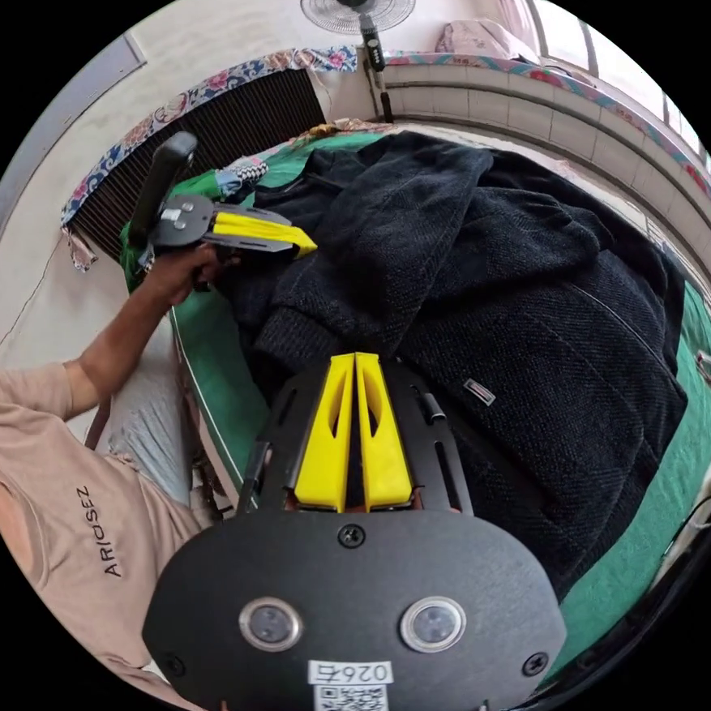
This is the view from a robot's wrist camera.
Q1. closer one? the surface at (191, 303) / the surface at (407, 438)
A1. surface at (407, 438)

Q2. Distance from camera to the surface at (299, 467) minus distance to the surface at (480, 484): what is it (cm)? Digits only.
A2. -5.6

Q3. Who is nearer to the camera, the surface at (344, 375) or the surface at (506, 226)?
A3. surface at (344, 375)

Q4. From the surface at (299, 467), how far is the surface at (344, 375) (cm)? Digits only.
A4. 4.9

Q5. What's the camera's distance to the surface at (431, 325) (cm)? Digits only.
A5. 18.1

